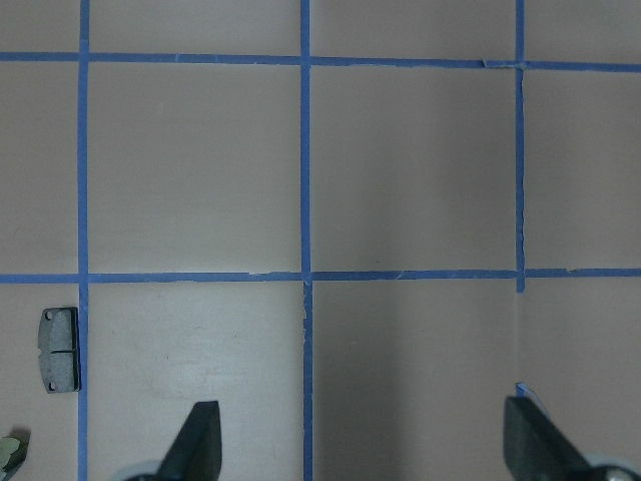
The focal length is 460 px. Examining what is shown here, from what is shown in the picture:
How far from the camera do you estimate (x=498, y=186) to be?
0.53m

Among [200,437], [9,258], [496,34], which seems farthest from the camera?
[496,34]

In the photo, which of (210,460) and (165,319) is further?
(165,319)

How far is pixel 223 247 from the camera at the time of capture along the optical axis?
50.6cm

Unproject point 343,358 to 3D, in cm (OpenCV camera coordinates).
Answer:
(2.2, 12.8, 51.2)

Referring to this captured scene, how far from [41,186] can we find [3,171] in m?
0.04

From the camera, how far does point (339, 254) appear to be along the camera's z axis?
1.684ft

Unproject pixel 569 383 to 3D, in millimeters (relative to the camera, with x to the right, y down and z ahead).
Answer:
(280, 160, 528)

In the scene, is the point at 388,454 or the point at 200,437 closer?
the point at 200,437

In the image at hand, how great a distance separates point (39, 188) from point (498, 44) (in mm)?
530

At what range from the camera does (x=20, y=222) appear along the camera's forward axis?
1.615ft

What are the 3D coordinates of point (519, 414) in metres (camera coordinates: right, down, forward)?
(0.057, 0.050, 0.134)

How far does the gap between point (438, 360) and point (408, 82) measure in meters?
0.31

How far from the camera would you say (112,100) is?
500mm

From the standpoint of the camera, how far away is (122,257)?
498mm

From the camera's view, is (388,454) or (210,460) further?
(388,454)

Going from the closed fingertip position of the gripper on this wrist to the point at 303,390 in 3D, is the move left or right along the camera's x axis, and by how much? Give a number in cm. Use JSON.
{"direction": "left", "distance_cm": 3.3}

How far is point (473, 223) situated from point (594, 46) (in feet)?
0.82

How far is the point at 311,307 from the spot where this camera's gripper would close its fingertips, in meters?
0.35

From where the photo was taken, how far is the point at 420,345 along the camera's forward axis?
1.697 ft

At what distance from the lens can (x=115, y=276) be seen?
1.633ft

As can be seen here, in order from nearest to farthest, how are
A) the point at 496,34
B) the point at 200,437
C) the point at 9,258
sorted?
1. the point at 200,437
2. the point at 9,258
3. the point at 496,34

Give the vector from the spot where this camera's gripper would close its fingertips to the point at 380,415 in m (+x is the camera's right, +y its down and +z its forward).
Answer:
(0.050, 0.134, 0.353)

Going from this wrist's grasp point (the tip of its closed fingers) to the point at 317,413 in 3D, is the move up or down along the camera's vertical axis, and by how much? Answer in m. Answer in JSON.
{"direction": "down", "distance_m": 0.130}

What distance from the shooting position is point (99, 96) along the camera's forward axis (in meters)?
0.50

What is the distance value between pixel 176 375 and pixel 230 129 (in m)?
0.27

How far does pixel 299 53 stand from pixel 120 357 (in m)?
0.38
